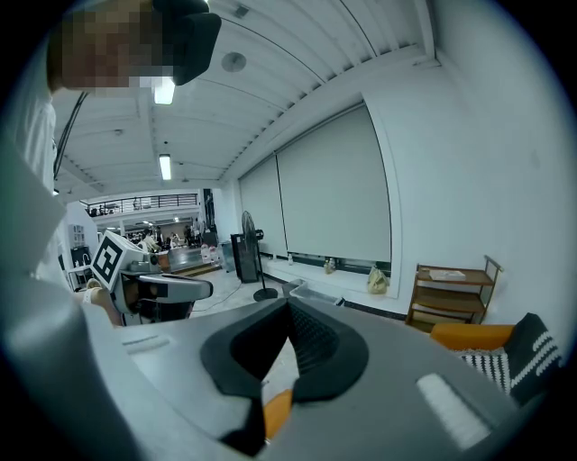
the point at (292, 204) camera depth (m): 2.29
the point at (270, 165) camera depth (m): 2.58
the point at (350, 111) depth estimate (m): 1.31
far object the point at (246, 131) vs the point at (408, 285): point at (246, 131)
extra camera distance the point at (309, 234) compared to the point at (376, 200) (m): 0.78
distance between the point at (292, 204) and the point at (408, 285) (m): 1.95
